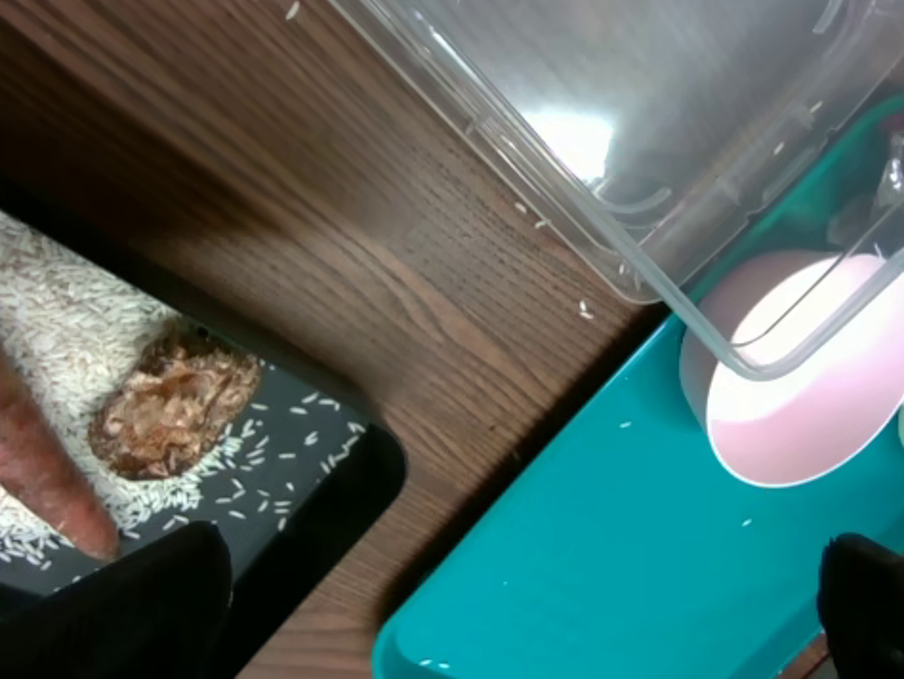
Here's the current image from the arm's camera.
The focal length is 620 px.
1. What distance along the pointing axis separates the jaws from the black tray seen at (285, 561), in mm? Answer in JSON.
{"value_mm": 132}
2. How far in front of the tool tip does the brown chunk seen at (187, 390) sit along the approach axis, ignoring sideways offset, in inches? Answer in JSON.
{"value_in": 4.6}
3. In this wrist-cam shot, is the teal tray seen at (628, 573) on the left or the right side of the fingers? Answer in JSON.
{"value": "right"}
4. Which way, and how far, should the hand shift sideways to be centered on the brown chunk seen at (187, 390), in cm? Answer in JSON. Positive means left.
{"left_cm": 11.9}
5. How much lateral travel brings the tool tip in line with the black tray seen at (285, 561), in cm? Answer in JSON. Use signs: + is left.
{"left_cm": 10.7}
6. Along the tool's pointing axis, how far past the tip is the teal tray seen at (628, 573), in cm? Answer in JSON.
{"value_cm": 20.1}
